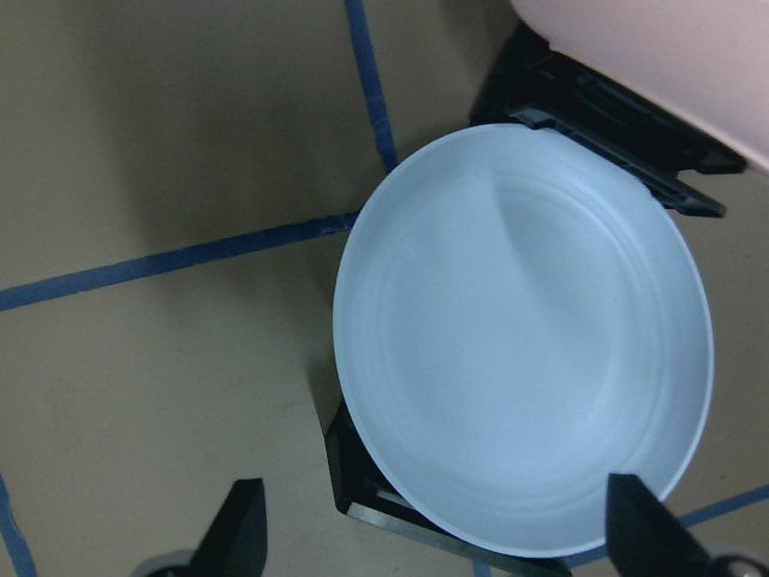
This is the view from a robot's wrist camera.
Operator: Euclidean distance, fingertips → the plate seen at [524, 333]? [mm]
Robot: 154 mm
